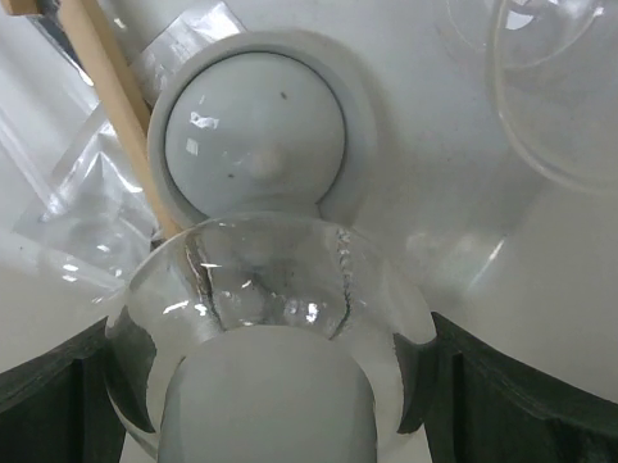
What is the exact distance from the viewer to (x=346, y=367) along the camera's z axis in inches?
4.02

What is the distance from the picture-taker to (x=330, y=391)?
96 millimetres

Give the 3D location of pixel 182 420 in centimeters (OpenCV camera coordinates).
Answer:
(-2.4, 3.5, 9.2)

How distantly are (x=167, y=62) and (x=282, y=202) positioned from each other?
0.191ft

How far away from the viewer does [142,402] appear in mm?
113

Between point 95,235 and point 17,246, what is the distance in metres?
0.036

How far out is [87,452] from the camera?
0.105 meters

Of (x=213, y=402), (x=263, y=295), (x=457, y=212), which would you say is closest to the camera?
(x=213, y=402)

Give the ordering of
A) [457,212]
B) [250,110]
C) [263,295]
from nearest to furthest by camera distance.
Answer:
[263,295] → [250,110] → [457,212]

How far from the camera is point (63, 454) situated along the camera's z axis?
3.72 inches

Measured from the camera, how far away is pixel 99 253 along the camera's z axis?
199 mm

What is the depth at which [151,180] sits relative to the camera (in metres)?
0.145

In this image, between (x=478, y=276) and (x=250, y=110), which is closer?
(x=250, y=110)

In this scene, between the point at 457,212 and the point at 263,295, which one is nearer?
the point at 263,295

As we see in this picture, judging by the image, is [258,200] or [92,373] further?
[258,200]

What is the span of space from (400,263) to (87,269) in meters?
0.126

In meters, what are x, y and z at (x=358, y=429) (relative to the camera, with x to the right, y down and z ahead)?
(0.010, 0.038, 0.095)

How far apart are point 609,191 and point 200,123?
137 millimetres

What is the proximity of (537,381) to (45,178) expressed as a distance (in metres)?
0.174

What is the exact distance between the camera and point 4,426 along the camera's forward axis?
76 millimetres

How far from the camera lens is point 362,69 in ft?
0.515

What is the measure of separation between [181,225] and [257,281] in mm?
44

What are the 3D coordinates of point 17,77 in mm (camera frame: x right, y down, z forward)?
(-96, -51, 165)
